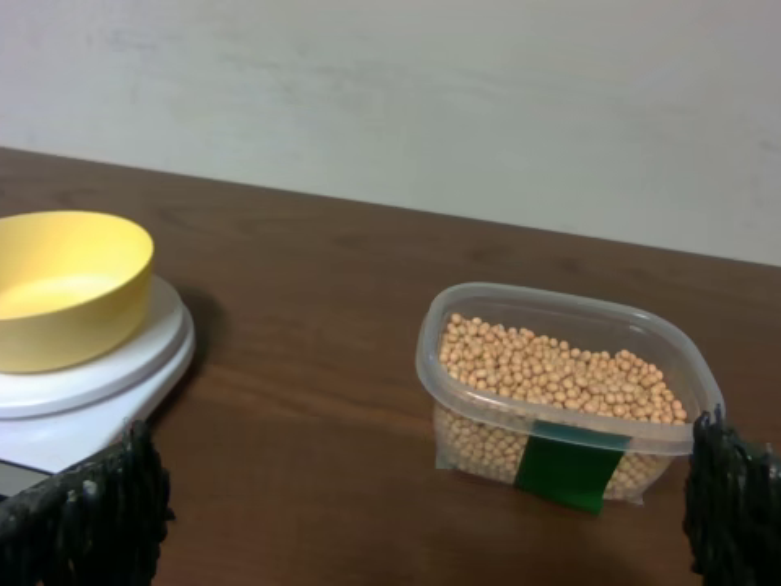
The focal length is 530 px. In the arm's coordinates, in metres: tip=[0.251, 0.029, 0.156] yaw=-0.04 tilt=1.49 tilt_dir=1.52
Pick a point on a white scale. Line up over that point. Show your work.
White scale: at (0, 428)
Spot straight below the gripper: below the image
Offset right in the image ≈ -0.196 m
Offset up in the image ≈ 0.125 m
Image right, in the arm's axes = (cos(yaw), sin(yaw)) = (cos(-0.04), sin(-0.04)) = (0.999, -0.040)
Image up, in the arm's axes = (-sin(yaw), cos(yaw)) = (0.040, 0.999)
Move = offset right × image right + offset up × image up = -0.196 × (0.999, -0.040) + 0.125 × (0.040, 0.999) = (-0.191, 0.133) m
Target = tip + move = (0.251, 0.029) + (-0.191, 0.133) = (0.060, 0.162) m
Length of the move = √((-0.191)² + 0.133²) = 0.233 m
Lined up before the move (within 0.02 m)? 0.233 ≥ 0.02, so no
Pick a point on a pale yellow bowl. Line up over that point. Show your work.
Pale yellow bowl: at (28, 285)
Spot straight below the gripper: below the image
Offset right in the image ≈ -0.228 m
Offset up in the image ≈ 0.211 m
Image right, in the arm's axes = (cos(yaw), sin(yaw)) = (cos(-0.04), sin(-0.04)) = (0.999, -0.040)
Image up, in the arm's axes = (-sin(yaw), cos(yaw)) = (0.040, 0.999)
Move = offset right × image right + offset up × image up = -0.228 × (0.999, -0.040) + 0.211 × (0.040, 0.999) = (-0.219, 0.220) m
Target = tip + move = (0.251, 0.029) + (-0.219, 0.220) = (0.032, 0.249) m
Length of the move = √((-0.219)² + 0.220²) = 0.310 m
Lined up before the move (within 0.02 m)? 0.310 ≥ 0.02, so no
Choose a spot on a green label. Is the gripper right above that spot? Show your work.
Green label: at (568, 469)
Spot straight below the gripper: below the image
Offset right in the image ≈ 0.087 m
Offset up in the image ≈ 0.122 m
Image right, in the arm's axes = (cos(yaw), sin(yaw)) = (cos(-0.04), sin(-0.04)) = (0.999, -0.040)
Image up, in the arm's axes = (-sin(yaw), cos(yaw)) = (0.040, 0.999)
Move = offset right × image right + offset up × image up = 0.087 × (0.999, -0.040) + 0.122 × (0.040, 0.999) = (0.092, 0.118) m
Target = tip + move = (0.251, 0.029) + (0.092, 0.118) = (0.343, 0.147) m
Length of the move = √(0.092² + 0.118²) = 0.150 m
Lined up (within 0.02 m)? 0.150 ≥ 0.02, so no
